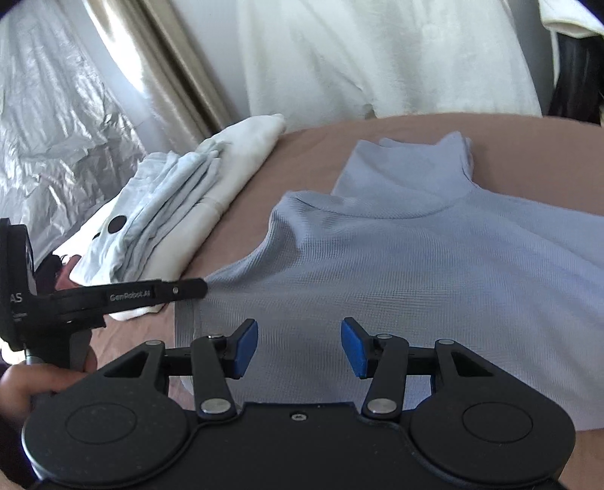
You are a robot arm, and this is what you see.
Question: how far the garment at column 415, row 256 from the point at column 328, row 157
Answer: about 27.8 cm

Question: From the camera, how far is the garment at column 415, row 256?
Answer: about 24.6 cm

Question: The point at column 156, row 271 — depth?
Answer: about 35.5 cm

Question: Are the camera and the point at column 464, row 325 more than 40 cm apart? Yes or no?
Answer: no

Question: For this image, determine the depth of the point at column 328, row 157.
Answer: about 45.7 cm

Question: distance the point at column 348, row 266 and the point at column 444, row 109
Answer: about 59.8 cm

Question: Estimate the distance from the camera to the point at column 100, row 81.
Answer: about 70.0 cm

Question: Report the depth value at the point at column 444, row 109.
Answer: about 57.7 cm

